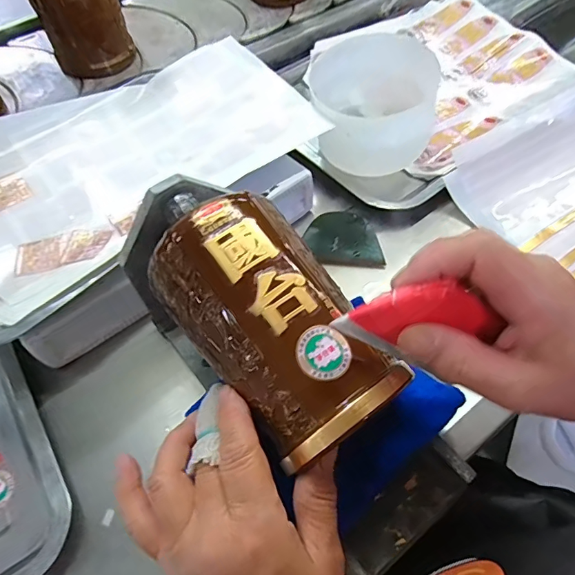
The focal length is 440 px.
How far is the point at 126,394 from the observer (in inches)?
14.67

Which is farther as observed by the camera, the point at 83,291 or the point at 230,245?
the point at 83,291

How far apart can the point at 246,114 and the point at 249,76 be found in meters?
0.050

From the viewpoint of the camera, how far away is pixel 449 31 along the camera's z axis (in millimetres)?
606

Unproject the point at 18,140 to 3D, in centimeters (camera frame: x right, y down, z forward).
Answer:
(-25.1, -13.6, 43.7)

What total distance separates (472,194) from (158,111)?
1.056ft

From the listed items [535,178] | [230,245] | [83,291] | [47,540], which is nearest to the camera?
[230,245]

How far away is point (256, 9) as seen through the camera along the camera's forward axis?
2.049 feet

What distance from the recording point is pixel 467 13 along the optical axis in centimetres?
61.1

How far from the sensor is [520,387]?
0.187m

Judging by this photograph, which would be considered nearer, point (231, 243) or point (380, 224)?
point (231, 243)

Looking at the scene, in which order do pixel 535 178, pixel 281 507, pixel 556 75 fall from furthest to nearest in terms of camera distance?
pixel 556 75 > pixel 535 178 > pixel 281 507

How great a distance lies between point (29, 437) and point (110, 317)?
106mm

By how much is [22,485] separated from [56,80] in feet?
1.487

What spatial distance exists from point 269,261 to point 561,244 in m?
0.324

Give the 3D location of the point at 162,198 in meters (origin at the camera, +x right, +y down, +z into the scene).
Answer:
(-0.080, -0.056, 0.292)

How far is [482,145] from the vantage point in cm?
44.9

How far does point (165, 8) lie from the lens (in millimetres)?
619

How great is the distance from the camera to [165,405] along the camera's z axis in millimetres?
377

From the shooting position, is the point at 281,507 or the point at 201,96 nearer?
the point at 281,507

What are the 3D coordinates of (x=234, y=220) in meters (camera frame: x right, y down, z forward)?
(-0.029, -0.036, 0.244)

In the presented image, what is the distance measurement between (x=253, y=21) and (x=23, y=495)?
595mm

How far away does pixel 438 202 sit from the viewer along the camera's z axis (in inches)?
17.52
